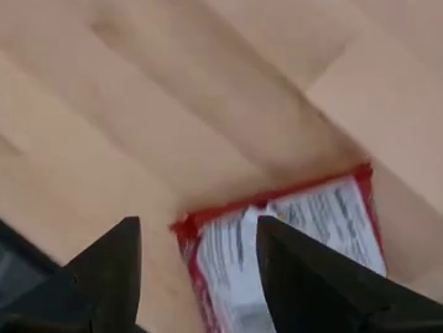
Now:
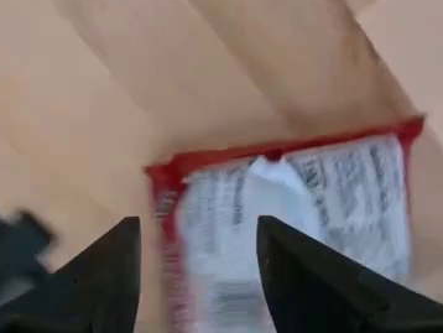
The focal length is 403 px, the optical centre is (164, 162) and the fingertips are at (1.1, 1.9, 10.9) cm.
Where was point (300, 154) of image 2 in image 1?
[281, 200]
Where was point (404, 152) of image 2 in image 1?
[361, 189]
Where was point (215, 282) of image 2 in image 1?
[233, 307]
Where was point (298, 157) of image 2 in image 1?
[280, 203]
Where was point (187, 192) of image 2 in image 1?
[201, 240]
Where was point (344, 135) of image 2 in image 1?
[312, 182]
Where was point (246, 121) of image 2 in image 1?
[239, 179]
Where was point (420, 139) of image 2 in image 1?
[374, 177]
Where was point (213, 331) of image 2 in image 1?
out of view
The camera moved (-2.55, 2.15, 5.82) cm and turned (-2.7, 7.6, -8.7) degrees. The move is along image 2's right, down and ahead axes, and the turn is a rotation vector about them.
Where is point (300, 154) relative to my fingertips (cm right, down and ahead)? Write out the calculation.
In image 1: (281, 200)
Lens distortion: small
Without the rotation = (281, 200) rotated by (2.7, -7.6, 8.7) degrees = (219, 193)
Disparity in x = 219 - 300 = -81 px
Pixels from centre = 219 - 164 = 55 px
Depth = (focal length * move right - pixels from centre * move ahead) / disparity = (403 * (-2.55) - 55 * 5.82) / (-81) = (-1027.65 - 320.1) / (-81) = -1347.75 / (-81) = 16.6 cm
Right of the camera = (x - centre x) * depth / focal length = (300 - 164) * 16.6 / 403 = 5.6 cm
Down from the camera = (y - centre y) * depth / focal length = (154 - 162) * 16.6 / 403 = -0.3 cm
Offset = (right, down, depth) - fingertips = (5.6, -0.3, 16.6) - (1.1, 1.9, 10.9) = (4.5, -2.2, 5.7) cm
Would closing now pinch that exact spot? no
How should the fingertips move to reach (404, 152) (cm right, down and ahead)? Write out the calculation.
In image 1: (361, 189)
Lens distortion: small
Without the rotation = (361, 189) rotated by (2.7, -7.6, 8.7) degrees = (294, 193)
Disparity in x = 294 - 404 = -110 px
Pixels from centre = 294 - 164 = 130 px
Depth = (focal length * move right - pixels from centre * move ahead) / disparity = (403 * (-2.55) - 130 * 5.82) / (-110) = (-1027.65 - 756.6) / (-110) = -1784.25 / (-110) = 16.2 cm
Right of the camera = (x - centre x) * depth / focal length = (404 - 164) * 16.2 / 403 = 9.6 cm
Down from the camera = (y - centre y) * depth / focal length = (152 - 162) * 16.2 / 403 = -0.4 cm
Offset = (right, down, depth) - fingertips = (9.6, -0.4, 16.2) - (1.1, 1.9, 10.9) = (8.5, -2.3, 5.3) cm
Would closing now pinch that exact spot? no
